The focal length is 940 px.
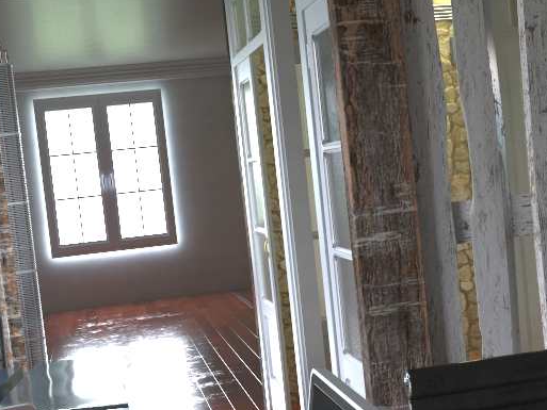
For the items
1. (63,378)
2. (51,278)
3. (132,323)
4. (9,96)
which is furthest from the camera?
(51,278)

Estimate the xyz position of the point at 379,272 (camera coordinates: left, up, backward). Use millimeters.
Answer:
(-283, -180, -2523)

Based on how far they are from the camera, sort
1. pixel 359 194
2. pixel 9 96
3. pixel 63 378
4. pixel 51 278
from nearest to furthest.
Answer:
pixel 359 194
pixel 63 378
pixel 9 96
pixel 51 278

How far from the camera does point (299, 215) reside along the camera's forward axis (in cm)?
481

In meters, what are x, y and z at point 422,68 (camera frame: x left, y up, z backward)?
(-0.41, 0.37, -2.57)

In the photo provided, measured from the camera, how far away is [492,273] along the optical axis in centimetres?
263

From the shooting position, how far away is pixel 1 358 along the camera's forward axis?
16.0ft

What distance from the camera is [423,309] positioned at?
8.36 ft

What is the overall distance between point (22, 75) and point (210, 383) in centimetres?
614

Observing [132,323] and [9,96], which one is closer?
[9,96]

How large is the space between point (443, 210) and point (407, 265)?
191 millimetres

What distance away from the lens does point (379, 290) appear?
8.28 ft

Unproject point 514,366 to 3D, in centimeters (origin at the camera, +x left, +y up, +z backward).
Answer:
(-59, -40, -229)

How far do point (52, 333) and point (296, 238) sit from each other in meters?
6.00

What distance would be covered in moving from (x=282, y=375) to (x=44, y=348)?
1391 millimetres

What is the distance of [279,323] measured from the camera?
18.0ft

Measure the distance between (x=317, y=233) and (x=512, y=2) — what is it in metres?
4.34

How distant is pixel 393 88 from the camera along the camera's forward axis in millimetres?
2520

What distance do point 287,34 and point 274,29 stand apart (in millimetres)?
70

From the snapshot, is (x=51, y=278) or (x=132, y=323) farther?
(x=51, y=278)

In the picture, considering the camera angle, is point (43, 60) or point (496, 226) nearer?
point (496, 226)

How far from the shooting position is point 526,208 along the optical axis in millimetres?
2664

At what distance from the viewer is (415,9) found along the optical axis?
2.57 meters
